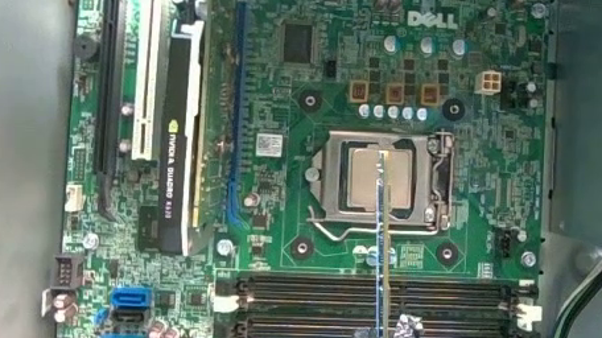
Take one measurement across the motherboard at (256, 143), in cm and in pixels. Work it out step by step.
Real size ≈ 24.4 cm
Edge pixels: (68, 136), (543, 154)
Apparent size = √((543 - 68)² + (154 - 136)²) = 475 px
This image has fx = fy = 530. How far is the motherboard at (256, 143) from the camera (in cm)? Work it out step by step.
Distance = focal length · real size / apparent size = 530 · 24.4 / 475 = 27.2 cm
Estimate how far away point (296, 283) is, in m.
0.262
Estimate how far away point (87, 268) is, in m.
0.259
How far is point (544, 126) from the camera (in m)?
0.278
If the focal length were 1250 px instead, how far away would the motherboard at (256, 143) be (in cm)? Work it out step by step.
Distance = focal length · real size / apparent size = 1250 · 24.4 / 475 = 64.2 cm
